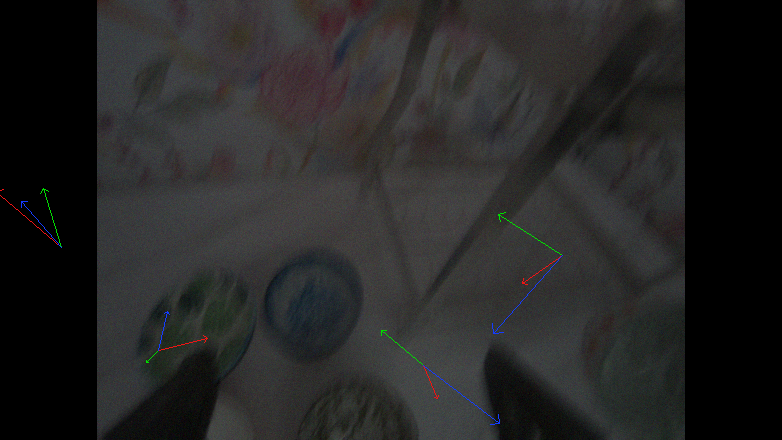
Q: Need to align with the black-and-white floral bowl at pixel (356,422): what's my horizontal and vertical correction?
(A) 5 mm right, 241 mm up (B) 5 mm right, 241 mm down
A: (B) 5 mm right, 241 mm down
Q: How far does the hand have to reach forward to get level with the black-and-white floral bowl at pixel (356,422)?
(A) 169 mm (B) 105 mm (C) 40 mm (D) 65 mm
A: (B) 105 mm
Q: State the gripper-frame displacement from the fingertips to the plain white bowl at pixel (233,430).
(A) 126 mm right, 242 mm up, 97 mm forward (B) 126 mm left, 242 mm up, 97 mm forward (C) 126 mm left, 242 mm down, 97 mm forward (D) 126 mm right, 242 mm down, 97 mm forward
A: (C) 126 mm left, 242 mm down, 97 mm forward
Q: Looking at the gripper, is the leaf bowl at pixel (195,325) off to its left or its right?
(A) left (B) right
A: (A) left
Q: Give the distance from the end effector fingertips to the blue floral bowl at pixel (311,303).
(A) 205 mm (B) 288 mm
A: (B) 288 mm
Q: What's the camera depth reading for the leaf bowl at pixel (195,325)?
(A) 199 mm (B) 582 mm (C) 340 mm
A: (C) 340 mm
